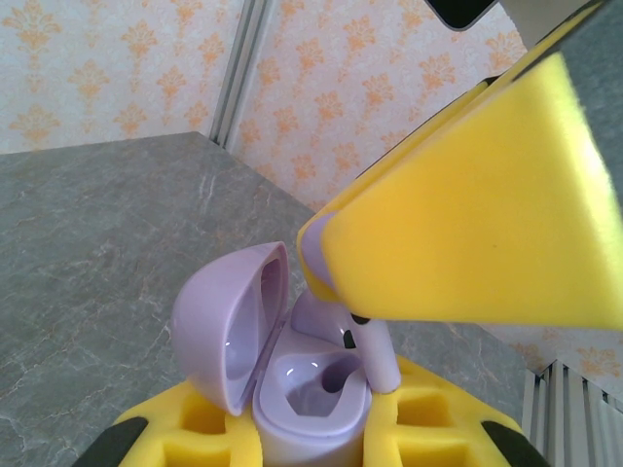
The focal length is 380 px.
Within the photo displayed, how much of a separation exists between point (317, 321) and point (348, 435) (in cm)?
2.7

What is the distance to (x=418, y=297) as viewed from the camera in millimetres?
55

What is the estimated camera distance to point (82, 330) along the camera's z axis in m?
0.342

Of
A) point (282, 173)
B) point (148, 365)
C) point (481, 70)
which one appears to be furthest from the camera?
point (282, 173)

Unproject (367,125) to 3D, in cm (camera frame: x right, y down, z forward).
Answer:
(10.3, -18.3, 64.7)

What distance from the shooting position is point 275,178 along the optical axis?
779 mm

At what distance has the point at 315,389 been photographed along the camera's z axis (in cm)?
7.3

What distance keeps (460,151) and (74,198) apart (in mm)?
528

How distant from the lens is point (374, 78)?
0.618 metres

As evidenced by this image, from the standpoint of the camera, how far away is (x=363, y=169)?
674mm

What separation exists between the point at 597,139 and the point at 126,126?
2.268 ft

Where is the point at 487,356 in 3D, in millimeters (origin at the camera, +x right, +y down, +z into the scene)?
(253, 171, 533)

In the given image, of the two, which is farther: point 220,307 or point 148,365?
point 148,365

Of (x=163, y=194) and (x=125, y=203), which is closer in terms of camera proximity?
(x=125, y=203)

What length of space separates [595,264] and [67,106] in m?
0.637

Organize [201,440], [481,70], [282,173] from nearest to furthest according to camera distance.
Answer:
[201,440]
[481,70]
[282,173]

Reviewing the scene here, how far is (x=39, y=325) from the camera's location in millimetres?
330

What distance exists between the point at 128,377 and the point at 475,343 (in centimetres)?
45.5

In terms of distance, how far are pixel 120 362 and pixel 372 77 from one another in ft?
1.768

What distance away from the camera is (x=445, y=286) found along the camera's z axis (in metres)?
0.053

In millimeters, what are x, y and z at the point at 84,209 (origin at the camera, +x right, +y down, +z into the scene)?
(-272, -30, 465)

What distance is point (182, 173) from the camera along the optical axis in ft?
2.024

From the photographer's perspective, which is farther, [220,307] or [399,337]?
[399,337]
